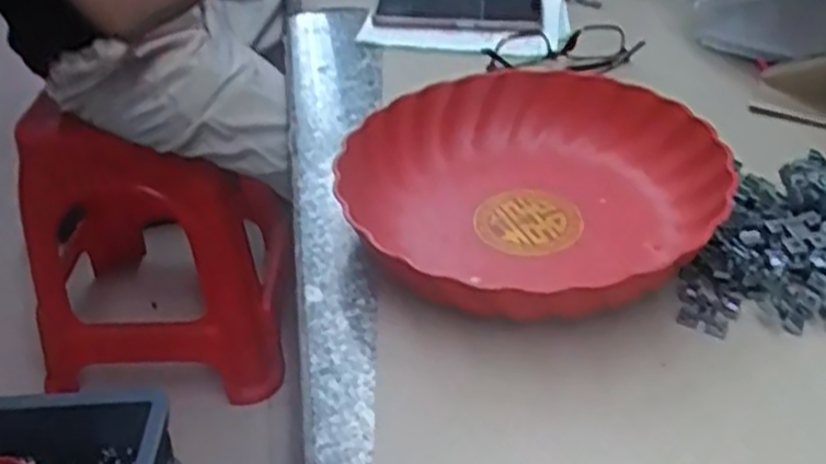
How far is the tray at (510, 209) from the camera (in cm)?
54.9
